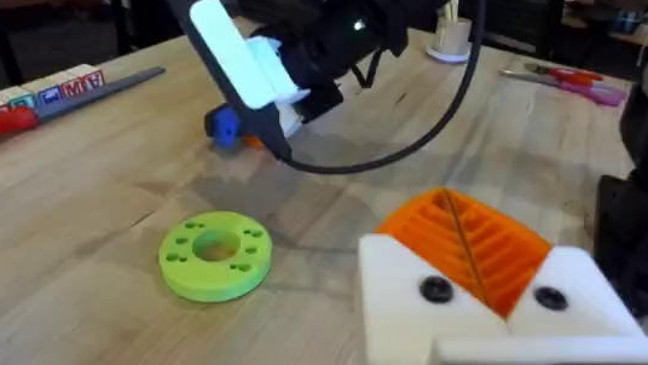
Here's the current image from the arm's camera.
Now determine: the point at <160, 215> or the point at <444, 313>, which is farther from the camera?
Answer:
the point at <160, 215>
What's the range from the camera to the point at <40, 151>? A rough figure will do.
Answer:
~49 cm
Say how far the point at <40, 151> is from the point at <113, 242>. A rough figure will do.
Answer:
~18 cm
Guess how far the point at <300, 285> is from the lens. A rough figure will do.
Answer:
~36 cm
